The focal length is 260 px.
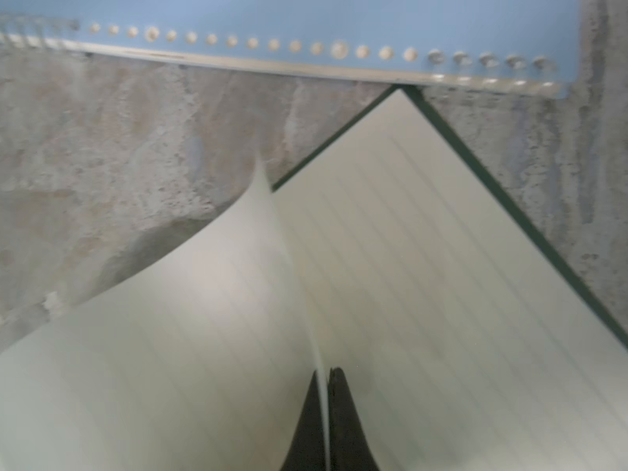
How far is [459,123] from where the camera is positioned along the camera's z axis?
0.349ft

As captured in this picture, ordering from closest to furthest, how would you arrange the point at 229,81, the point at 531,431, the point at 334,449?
the point at 334,449 → the point at 531,431 → the point at 229,81

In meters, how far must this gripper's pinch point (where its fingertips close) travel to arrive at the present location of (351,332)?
0.020

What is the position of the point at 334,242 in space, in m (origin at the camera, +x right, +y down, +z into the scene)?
(0.009, 0.003, 0.109)

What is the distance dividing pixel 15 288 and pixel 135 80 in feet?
0.342

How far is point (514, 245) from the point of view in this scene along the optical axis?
0.329 feet

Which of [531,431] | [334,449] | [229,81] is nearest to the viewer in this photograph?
[334,449]

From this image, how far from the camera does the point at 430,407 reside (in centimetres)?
10.0

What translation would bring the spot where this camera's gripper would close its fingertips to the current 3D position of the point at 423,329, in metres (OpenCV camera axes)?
(0.038, -0.016, 0.006)

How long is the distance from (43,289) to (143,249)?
50 millimetres

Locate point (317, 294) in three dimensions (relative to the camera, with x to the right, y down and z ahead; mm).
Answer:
(2, 23, 108)

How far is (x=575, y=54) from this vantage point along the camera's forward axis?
0.340 ft

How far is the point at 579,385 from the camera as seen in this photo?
3.65 inches

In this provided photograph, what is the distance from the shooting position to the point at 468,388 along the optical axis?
98mm

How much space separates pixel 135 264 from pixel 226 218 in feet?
0.147

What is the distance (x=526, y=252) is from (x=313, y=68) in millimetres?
112

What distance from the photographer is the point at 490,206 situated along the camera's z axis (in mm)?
102

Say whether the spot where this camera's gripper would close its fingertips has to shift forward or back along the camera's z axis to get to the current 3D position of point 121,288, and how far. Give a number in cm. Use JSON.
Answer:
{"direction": "forward", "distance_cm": 2.2}

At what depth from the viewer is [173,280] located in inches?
4.54

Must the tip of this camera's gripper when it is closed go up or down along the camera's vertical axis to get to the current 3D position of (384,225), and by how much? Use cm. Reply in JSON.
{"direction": "up", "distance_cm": 5.4}

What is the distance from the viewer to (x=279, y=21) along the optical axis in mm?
119

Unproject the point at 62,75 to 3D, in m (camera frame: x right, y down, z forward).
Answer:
(-0.122, -0.072, 0.133)

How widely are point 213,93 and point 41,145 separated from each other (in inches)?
3.44

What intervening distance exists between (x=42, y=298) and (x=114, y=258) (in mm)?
37

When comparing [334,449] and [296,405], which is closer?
[334,449]

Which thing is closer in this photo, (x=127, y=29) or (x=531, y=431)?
(x=531, y=431)
